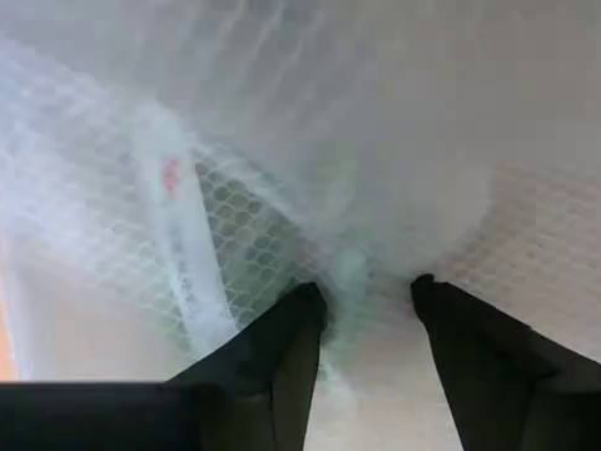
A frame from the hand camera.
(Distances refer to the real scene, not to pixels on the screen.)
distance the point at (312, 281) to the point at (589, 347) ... 7 centimetres.
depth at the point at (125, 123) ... 9 centimetres.
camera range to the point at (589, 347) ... 10 centimetres.
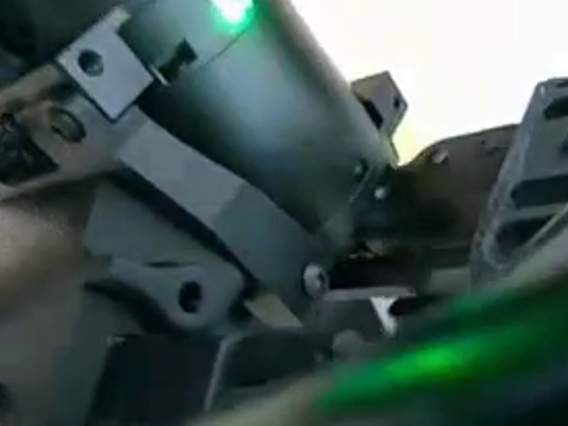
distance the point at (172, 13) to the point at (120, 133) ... 2 centimetres.
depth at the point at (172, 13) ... 12 centimetres.
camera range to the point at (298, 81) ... 12 centimetres.
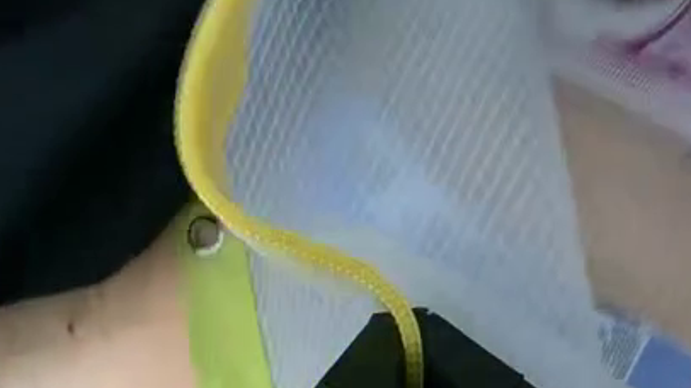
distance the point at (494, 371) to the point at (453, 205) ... 8 centimetres.
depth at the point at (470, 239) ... 16 centimetres.
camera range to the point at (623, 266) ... 15 centimetres.
